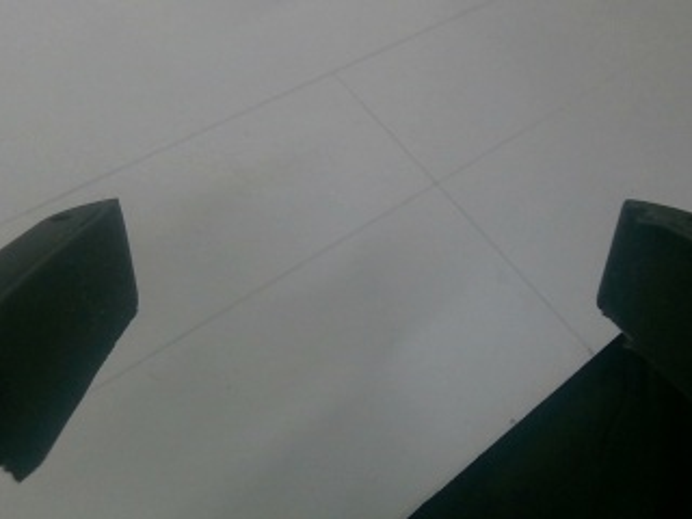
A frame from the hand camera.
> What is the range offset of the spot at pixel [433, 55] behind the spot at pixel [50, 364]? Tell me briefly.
About 217mm.
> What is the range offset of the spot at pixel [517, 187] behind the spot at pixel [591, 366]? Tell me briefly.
About 39mm.
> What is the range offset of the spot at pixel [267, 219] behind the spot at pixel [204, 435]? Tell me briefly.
About 45mm.
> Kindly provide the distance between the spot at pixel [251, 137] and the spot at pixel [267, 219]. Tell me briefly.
Close to 51mm.
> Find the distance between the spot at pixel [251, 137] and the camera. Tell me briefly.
About 244mm.
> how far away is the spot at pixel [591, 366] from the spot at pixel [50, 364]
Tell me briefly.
206mm
